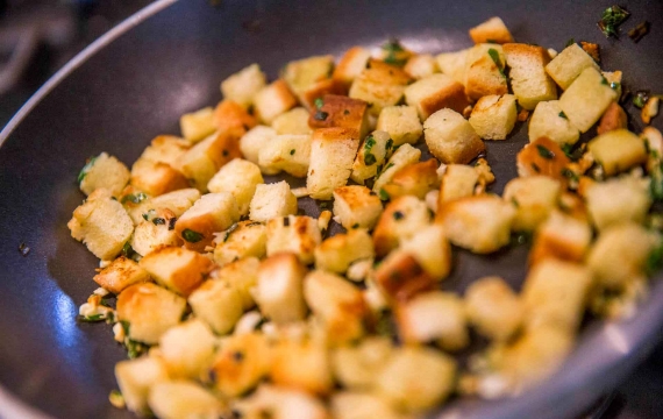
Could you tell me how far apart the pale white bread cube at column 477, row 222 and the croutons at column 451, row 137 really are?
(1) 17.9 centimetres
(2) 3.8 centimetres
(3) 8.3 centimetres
2
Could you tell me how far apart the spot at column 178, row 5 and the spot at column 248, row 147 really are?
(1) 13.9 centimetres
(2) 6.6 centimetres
2
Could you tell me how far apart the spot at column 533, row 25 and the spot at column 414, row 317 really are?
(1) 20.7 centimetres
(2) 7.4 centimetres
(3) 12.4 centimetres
3
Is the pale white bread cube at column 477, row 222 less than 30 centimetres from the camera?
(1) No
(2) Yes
2
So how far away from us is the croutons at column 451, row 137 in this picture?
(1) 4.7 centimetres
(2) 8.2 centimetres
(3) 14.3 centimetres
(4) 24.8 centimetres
4
